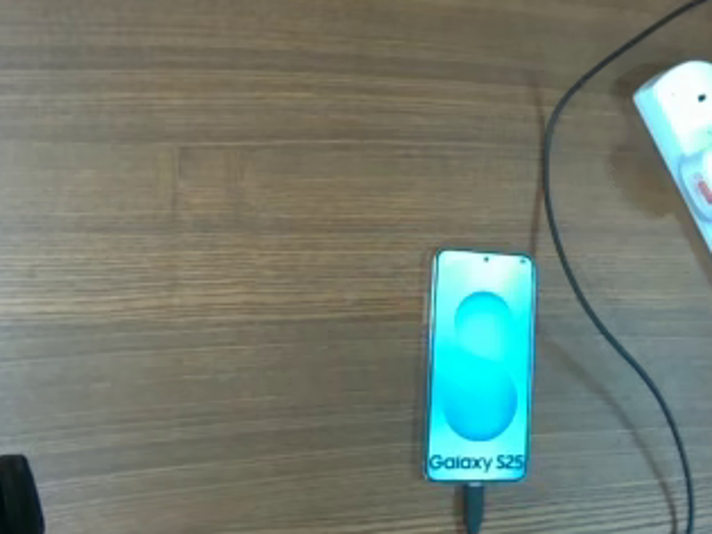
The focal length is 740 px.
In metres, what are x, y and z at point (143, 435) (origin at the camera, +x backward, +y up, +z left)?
(-0.426, -0.095, 0.119)

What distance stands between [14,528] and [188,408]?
34.7cm

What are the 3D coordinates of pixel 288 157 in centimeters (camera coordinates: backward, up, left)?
(-45.6, 6.8, 4.1)

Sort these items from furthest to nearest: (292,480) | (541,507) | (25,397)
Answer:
(541,507)
(292,480)
(25,397)

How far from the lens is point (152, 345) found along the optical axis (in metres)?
0.430

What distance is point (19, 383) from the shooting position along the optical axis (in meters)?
0.413

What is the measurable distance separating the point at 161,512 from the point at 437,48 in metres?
0.334

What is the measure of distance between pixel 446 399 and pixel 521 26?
0.858 ft

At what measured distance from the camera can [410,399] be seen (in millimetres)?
465

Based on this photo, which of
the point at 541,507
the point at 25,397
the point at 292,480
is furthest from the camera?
the point at 541,507

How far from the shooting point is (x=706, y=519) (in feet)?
1.676

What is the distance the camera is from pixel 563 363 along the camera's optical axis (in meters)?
0.492

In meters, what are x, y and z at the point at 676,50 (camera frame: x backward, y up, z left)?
(-0.532, 0.163, -0.243)

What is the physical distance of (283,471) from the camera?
0.443 metres

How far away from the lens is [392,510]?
457mm

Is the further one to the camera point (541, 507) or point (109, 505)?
point (541, 507)

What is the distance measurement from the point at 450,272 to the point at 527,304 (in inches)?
2.26

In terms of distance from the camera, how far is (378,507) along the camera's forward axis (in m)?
0.456

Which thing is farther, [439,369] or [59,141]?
[439,369]

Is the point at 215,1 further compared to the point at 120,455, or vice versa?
the point at 215,1

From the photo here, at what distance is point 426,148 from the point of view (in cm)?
47.9

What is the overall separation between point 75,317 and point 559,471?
1.043 feet

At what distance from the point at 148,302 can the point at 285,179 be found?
109mm
